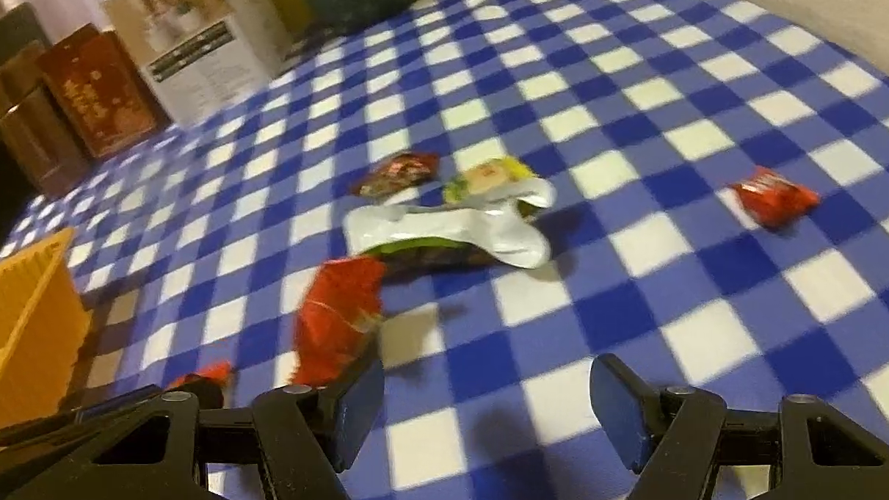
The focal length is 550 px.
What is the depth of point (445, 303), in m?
0.242
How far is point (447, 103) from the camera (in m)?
0.381
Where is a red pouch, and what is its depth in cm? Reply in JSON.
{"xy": [338, 316], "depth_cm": 19.9}
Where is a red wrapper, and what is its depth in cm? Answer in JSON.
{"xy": [771, 197], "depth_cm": 20.1}
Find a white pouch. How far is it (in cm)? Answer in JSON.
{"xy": [445, 233], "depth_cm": 23.9}
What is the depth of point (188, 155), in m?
0.488
